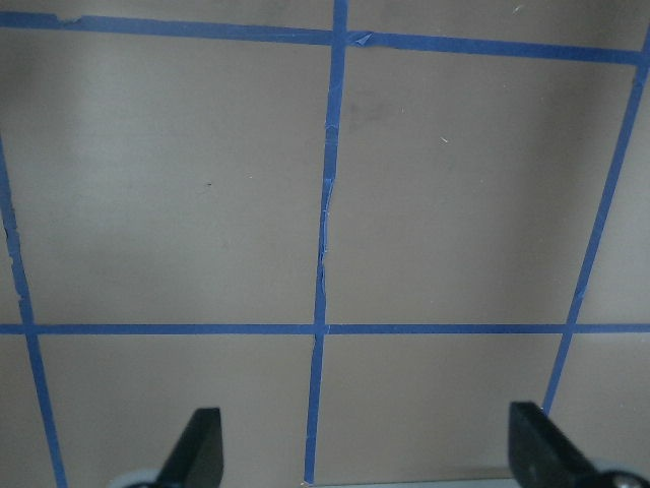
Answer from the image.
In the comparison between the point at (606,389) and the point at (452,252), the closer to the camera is the point at (452,252).
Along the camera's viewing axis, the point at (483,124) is 363 mm out.
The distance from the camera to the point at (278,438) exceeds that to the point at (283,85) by 123 mm.
